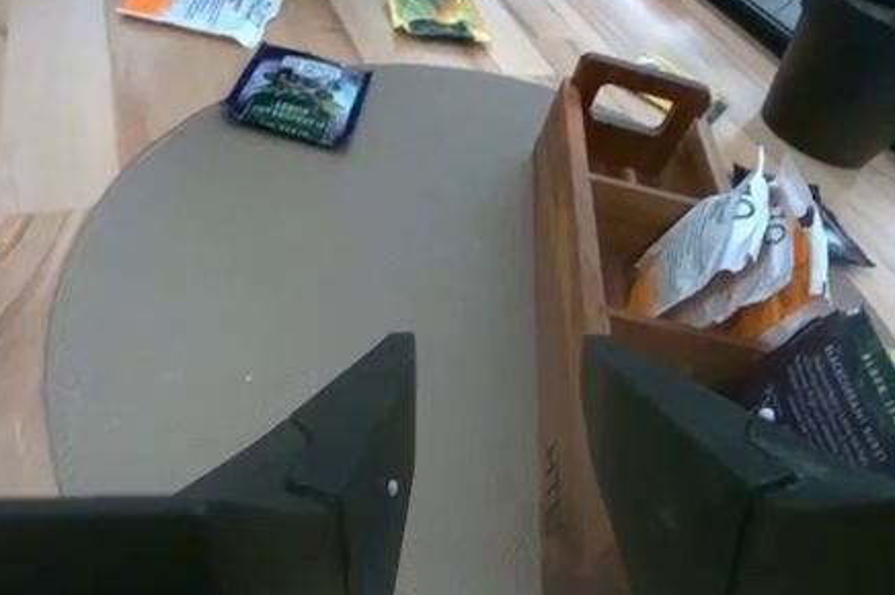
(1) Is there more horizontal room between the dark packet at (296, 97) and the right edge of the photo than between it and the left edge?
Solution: yes
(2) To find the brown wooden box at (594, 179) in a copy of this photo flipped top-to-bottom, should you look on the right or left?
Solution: right
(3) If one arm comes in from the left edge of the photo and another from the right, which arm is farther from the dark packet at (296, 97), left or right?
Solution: right
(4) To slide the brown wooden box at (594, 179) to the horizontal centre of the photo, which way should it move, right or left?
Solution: left
